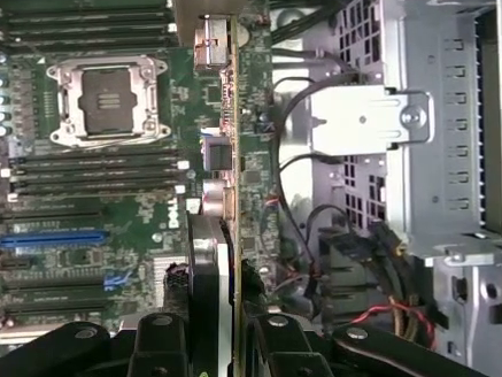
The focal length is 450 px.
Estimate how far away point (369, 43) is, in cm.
34.4
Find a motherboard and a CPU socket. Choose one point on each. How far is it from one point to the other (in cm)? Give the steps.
Motherboard: pixel (69, 135), depth ≈ 38.9 cm
CPU socket: pixel (107, 94), depth ≈ 38.9 cm
Difference across the image ≈ 4.7 cm
Depth difference = 38.9 - 38.9 = 0.0 cm
Straight-line distance = √(difference across the image² + depth difference²) = √(4.7² + 0.0²) = 4.7 cm
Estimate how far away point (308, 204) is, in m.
0.41
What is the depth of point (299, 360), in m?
0.09
